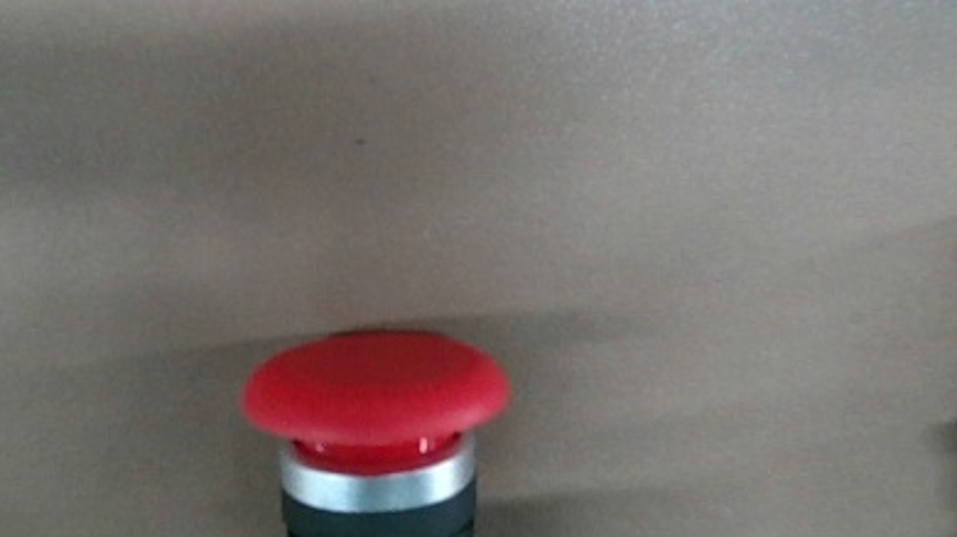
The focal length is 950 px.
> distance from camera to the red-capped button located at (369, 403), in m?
~0.13 meters
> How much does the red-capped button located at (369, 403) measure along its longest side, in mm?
~37 millimeters
